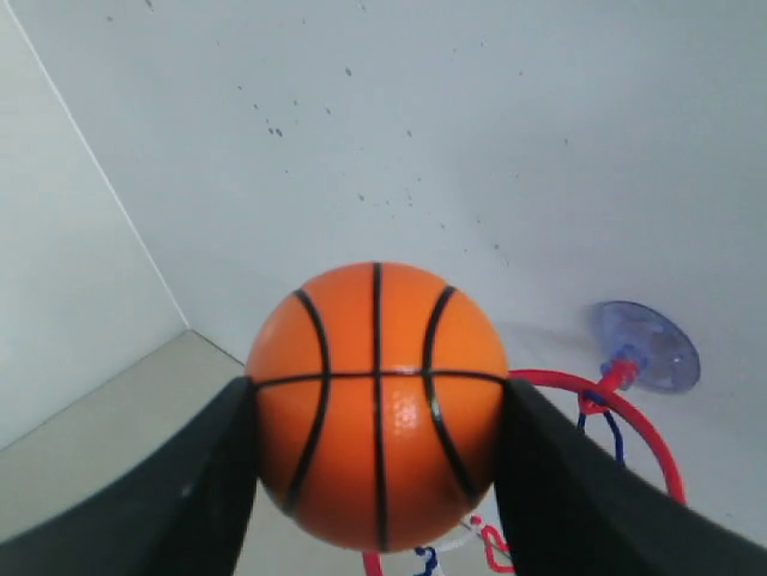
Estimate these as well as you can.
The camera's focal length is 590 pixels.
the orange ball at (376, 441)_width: 2 inches
